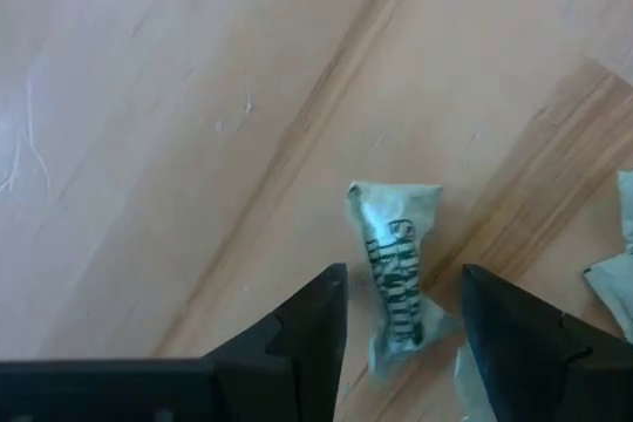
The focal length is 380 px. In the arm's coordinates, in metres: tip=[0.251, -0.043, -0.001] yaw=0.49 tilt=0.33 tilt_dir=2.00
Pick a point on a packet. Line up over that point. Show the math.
Packet: at (389, 209)
Going straight down, the gripper lands at: (406, 280)
Error right in the picture ≈ -0.006 m
Error up in the picture ≈ 0.021 m
Picture right, in the arm's axes = (cos(yaw), sin(yaw)) = (cos(0.49), sin(0.49)) = (0.882, 0.471)
Picture up, in the arm's axes = (-sin(yaw), cos(yaw)) = (-0.471, 0.882)
Move = error right × picture right + error up × picture up = -0.006 × (0.882, 0.471) + 0.021 × (-0.471, 0.882) = (-0.015, 0.016) m
New position = tip + move = (0.251, -0.043) + (-0.015, 0.016) = (0.236, -0.027) m
Distance to move = √((-0.015)² + 0.016²) = 0.022 m
Lined up before the move (within 0.02 m)? 0.022 ≥ 0.02, so no
